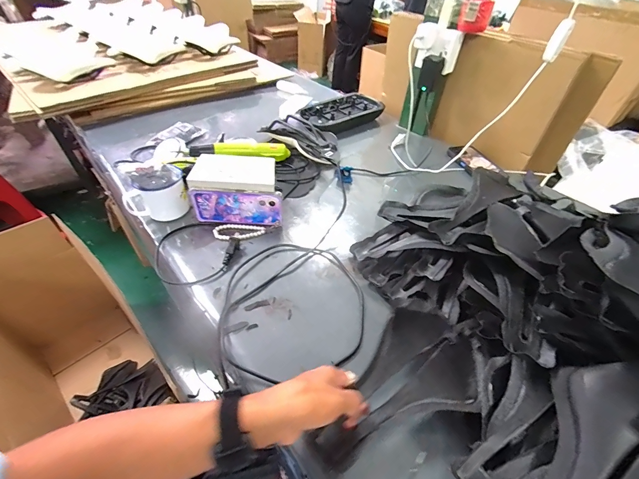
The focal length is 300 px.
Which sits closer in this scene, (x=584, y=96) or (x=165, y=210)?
(x=165, y=210)

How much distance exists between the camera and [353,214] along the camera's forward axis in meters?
0.640

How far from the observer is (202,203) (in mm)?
563

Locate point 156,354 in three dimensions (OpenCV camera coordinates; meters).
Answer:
(-0.775, 0.548, 1.428)

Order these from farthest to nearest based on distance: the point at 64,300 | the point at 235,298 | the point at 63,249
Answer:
1. the point at 64,300
2. the point at 63,249
3. the point at 235,298

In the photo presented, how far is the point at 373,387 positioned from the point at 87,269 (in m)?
1.281

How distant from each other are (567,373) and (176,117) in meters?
1.143

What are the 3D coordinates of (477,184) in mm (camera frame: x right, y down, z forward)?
(258, -90, 490)

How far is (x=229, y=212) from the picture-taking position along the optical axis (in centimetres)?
58.0

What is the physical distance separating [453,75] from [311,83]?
595mm

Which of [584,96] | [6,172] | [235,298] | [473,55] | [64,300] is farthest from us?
[6,172]

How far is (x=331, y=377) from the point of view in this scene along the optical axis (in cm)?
31.7

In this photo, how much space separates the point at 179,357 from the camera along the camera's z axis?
55.05 inches

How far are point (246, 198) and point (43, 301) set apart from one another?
3.896 ft

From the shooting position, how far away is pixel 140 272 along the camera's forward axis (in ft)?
4.782

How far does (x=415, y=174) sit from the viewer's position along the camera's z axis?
776 millimetres

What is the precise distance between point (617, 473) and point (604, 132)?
2.182 metres

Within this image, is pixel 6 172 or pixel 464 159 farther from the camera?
pixel 6 172

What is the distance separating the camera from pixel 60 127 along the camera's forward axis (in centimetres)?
168.6

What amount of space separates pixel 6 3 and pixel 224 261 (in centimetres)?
228.5

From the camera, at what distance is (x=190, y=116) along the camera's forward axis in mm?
1031

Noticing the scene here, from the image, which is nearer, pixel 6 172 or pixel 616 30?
pixel 616 30

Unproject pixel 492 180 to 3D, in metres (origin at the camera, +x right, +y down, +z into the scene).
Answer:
(0.292, -0.099, 0.506)
